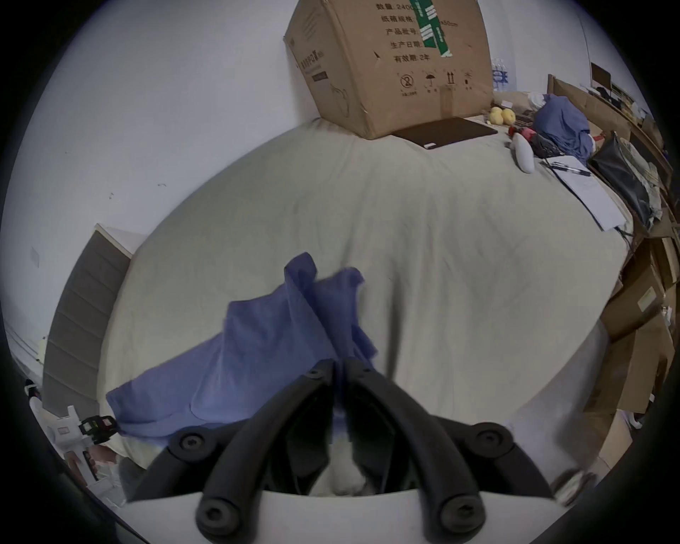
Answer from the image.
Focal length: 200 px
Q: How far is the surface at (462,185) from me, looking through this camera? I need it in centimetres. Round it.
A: 28 cm.
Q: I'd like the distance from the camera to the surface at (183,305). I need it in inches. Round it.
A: Its depth is about 13 in.
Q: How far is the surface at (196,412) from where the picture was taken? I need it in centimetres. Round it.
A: Around 18 cm.
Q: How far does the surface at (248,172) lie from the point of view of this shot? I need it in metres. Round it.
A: Roughly 0.62 m.
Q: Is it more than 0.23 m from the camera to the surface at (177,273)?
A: yep
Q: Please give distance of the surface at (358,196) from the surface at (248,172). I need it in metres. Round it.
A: It's about 0.52 m.
